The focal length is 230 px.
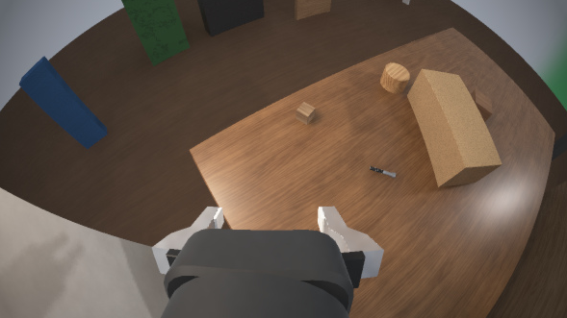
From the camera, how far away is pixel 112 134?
55.52 inches

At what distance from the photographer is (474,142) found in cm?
26.5

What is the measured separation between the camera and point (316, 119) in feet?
1.231

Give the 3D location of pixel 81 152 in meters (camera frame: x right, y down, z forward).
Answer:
(-1.630, -0.055, 1.352)

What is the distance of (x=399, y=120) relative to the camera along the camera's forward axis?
374 mm

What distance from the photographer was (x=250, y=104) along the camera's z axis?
1.477 m

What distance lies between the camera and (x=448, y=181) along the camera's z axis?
0.952ft

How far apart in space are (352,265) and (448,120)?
12.13 inches

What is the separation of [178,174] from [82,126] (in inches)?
35.27

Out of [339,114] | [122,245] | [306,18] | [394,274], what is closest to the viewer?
[394,274]

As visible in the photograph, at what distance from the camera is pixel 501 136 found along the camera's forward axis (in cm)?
35.8

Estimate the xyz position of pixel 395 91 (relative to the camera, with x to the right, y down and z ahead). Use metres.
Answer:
(0.216, -0.131, 0.397)

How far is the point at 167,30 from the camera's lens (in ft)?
5.113

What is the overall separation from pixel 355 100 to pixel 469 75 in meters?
0.389

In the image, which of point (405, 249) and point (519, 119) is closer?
point (405, 249)

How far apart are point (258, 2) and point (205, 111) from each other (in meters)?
1.277

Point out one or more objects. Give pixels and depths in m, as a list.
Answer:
- block (482,104): 0.337 m
- cylinder (395,78): 0.372 m
- cube (305,112): 0.354 m
- bolt (383,172): 0.322 m
- box (452,129): 0.275 m

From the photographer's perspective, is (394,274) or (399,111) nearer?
(394,274)
